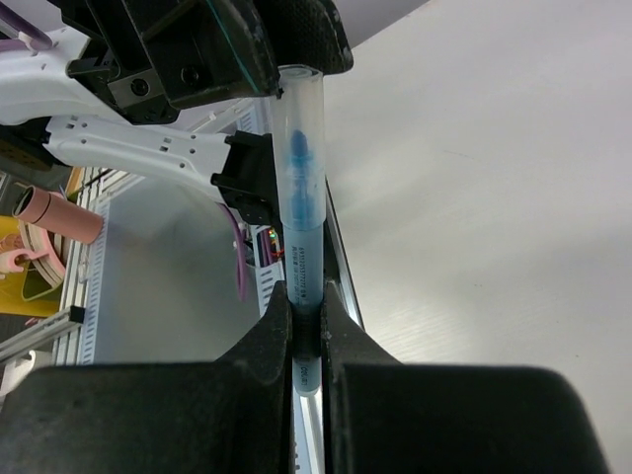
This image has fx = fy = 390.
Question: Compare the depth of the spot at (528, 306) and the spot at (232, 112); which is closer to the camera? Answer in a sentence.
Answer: The nearer to the camera, of the spot at (528, 306) and the spot at (232, 112), is the spot at (528, 306).

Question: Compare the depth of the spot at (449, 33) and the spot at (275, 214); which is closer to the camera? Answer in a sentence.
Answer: The nearer to the camera, of the spot at (449, 33) and the spot at (275, 214), is the spot at (275, 214).

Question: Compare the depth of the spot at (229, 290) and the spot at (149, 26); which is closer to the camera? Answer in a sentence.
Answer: The nearer to the camera, of the spot at (229, 290) and the spot at (149, 26), is the spot at (149, 26).

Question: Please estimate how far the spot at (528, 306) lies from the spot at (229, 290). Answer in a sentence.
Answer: Measured point to point, the spot at (528, 306) and the spot at (229, 290) are 36.7cm apart.

